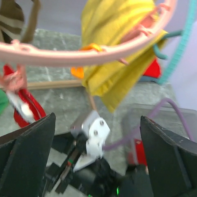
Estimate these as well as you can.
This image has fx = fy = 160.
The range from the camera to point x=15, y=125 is 0.460 meters.
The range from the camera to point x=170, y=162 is 0.080 meters.
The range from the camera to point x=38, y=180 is 0.112 meters.
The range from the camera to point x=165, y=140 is 0.088 meters.
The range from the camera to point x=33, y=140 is 0.104 meters.
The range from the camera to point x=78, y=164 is 0.229 meters.
